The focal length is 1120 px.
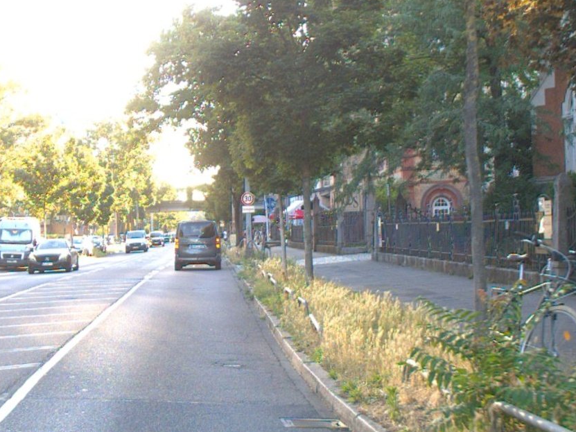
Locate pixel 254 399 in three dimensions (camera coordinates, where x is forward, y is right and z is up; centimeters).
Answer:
(1091, -33, -170)

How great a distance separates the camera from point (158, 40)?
5286 centimetres

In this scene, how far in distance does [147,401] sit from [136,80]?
47448mm

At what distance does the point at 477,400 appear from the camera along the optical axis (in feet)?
23.3

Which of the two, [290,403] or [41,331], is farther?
[41,331]

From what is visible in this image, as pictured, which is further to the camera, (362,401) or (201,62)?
(201,62)

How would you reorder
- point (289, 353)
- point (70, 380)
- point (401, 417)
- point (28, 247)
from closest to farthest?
1. point (401, 417)
2. point (70, 380)
3. point (289, 353)
4. point (28, 247)

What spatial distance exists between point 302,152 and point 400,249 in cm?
1566

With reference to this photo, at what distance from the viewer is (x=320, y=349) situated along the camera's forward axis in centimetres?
1283

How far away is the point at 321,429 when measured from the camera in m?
9.23

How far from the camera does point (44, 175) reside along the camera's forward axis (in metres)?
65.9

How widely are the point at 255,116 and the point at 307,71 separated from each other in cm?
141

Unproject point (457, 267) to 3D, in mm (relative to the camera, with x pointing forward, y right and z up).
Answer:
(27783, 4075, -1200)

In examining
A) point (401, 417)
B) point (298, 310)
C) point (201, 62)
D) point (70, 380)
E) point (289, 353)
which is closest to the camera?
point (401, 417)

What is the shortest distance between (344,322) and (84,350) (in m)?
3.46

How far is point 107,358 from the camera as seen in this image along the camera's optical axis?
13812 millimetres

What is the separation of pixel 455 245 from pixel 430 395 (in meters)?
19.6

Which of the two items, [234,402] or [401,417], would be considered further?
[234,402]

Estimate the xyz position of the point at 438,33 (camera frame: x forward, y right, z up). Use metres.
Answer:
(39.42, 5.13, 5.98)

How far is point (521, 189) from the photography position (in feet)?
125

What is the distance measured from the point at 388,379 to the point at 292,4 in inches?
448

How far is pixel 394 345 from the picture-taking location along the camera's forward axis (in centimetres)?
1183

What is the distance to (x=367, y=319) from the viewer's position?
1468 cm
